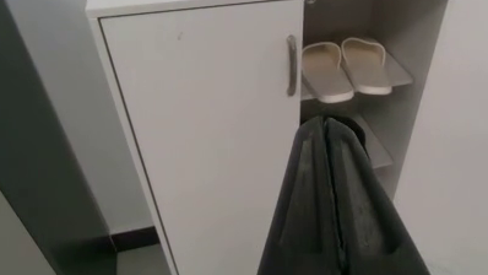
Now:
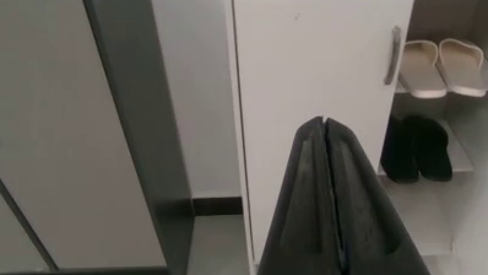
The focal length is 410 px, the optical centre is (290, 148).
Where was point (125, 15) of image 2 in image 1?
out of view
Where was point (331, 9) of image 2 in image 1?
[216, 24]
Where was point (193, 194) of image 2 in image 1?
[110, 230]
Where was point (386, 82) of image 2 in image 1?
[290, 93]
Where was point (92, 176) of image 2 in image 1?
out of view
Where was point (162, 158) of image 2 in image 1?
[60, 203]
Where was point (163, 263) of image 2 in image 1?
out of view
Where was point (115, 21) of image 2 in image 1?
out of view
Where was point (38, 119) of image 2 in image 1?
out of view
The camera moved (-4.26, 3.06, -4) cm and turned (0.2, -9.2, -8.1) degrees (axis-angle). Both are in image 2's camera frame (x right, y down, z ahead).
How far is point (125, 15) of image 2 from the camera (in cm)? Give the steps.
Same point in image 1: out of view, so can't triangulate
Depth by eye ≈ 64.6 cm
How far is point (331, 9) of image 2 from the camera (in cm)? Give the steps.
Same point in image 1: (216, 24)
Lens distortion: small
With the camera's turn undone = (216, 24) rotated by (-0.2, 9.2, 8.1) degrees = (300, 23)
Disparity in x = 300 - 331 = -31 px
Pixels from centre = 300 - 290 = 10 px
Depth = (focal length × move right - pixels from centre × move ahead) / disparity = (410 × (-4.26) - 10 × (-4)) / (-31) = (-1746.6 - (-40)) / (-31) = -1706.6 / (-31) = 55.1 cm
